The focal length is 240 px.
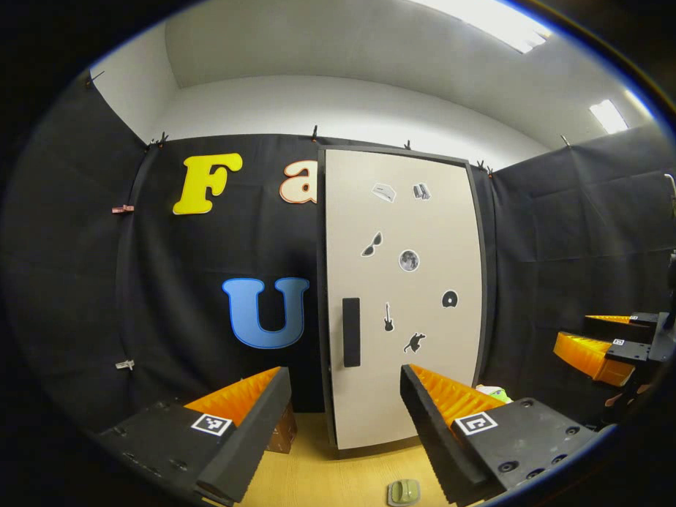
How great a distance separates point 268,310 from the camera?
85.7cm

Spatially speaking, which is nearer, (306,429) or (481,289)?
(481,289)

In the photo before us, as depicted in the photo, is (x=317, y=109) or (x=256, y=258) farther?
(x=317, y=109)

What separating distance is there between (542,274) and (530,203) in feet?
1.509

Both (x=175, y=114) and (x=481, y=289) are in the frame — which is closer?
(x=481, y=289)

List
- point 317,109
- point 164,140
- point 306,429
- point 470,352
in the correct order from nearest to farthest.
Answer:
1. point 470,352
2. point 306,429
3. point 164,140
4. point 317,109

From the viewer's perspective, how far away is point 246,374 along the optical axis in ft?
2.573

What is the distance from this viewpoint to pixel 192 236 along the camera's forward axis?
0.801m

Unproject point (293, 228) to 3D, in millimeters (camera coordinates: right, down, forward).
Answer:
(-180, -115, 932)

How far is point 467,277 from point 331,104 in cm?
124.5

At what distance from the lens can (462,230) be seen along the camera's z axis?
1.616 feet

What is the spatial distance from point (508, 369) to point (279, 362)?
117.1 cm

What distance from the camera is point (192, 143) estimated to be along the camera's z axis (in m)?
0.853

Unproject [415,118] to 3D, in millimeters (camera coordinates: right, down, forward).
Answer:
(481, -978, 1195)

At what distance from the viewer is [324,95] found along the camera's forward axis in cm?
109.5

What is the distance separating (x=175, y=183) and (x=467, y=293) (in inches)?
45.28

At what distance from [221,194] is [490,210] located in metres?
1.314

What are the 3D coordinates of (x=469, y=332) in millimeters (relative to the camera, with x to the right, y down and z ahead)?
(308, 209, 459)

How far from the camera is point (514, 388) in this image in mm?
817

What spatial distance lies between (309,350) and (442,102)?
2011 mm

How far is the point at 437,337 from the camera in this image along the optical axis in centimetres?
44.7

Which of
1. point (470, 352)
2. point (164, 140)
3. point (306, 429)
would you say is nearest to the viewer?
point (470, 352)

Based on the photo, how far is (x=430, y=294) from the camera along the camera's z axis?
460mm
